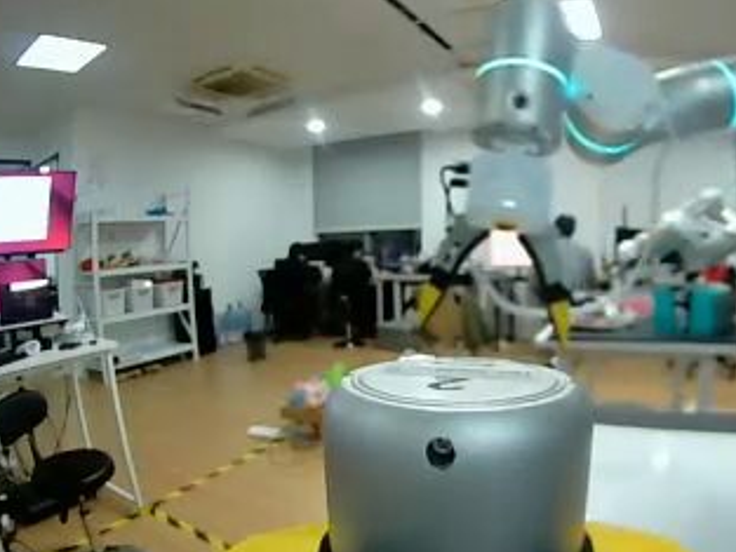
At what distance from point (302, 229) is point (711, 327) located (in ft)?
17.537

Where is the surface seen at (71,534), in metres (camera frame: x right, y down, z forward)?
(-1.329, 1.031, 1.643)

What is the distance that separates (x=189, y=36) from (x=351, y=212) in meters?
3.131

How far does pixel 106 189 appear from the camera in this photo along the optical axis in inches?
175.81

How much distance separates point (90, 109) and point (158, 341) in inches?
96.93

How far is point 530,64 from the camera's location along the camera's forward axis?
46.0 cm

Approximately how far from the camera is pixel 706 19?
2.440 m

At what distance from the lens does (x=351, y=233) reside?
232.51 inches

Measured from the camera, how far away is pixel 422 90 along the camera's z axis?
4503mm

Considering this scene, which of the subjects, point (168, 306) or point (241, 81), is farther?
point (168, 306)

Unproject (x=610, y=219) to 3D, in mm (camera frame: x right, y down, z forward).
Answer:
(2381, -598, 4526)

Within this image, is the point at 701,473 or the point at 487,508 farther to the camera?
the point at 701,473

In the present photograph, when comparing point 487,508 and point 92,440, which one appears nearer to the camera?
point 487,508

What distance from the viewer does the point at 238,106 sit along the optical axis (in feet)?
16.075

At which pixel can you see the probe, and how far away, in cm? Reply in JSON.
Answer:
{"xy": [455, 508], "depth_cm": 6.8}

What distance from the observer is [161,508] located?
75.14 inches

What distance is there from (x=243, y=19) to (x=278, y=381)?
9.099 ft

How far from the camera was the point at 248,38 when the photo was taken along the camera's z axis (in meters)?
3.285
